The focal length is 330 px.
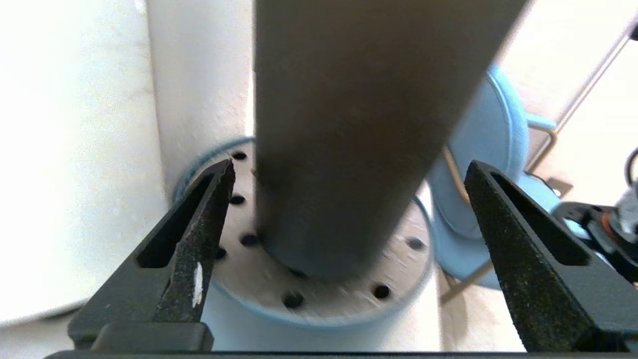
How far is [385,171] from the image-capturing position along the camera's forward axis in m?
0.110

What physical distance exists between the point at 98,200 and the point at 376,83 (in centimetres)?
10.8

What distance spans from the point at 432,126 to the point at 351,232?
0.171ft

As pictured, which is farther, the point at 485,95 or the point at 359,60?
the point at 485,95

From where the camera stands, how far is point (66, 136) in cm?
10.1

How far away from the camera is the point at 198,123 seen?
14.3 cm

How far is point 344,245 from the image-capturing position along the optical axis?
0.134 meters

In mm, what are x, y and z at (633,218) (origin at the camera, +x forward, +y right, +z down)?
(324, 319, 38)

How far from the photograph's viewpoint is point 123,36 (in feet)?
0.311

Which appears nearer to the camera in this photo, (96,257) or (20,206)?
(20,206)

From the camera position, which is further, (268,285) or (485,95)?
(485,95)

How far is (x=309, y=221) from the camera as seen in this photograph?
128mm

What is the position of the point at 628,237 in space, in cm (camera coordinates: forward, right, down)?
(33.0, 31.9, 5.8)

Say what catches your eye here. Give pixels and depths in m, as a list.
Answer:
- cup (349, 125): 0.097 m

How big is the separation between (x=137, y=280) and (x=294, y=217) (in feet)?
0.208

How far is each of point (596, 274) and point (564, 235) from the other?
1.6cm

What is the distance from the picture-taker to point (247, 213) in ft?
0.535

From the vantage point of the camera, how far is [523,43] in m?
0.951
